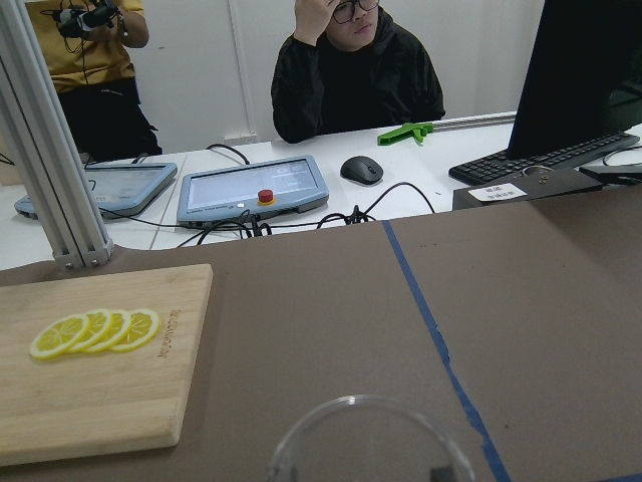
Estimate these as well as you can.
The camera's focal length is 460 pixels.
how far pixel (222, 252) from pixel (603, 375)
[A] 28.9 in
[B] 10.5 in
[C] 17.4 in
[C]
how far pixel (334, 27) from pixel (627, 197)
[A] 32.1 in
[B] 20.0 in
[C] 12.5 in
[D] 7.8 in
[A]
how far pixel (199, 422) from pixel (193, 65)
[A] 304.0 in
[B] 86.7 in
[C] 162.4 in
[B]
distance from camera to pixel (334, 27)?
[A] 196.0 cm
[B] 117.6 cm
[B]
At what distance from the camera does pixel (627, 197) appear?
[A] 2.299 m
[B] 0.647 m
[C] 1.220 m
[B]
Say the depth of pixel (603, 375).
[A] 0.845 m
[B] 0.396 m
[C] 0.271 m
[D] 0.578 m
[B]
